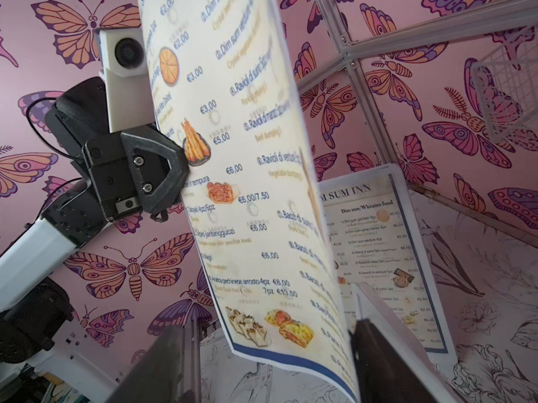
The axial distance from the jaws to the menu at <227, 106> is 0.071 metres.
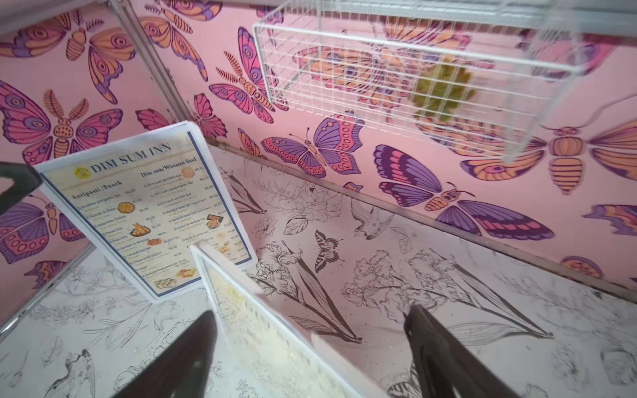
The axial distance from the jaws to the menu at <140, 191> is 0.258 metres.
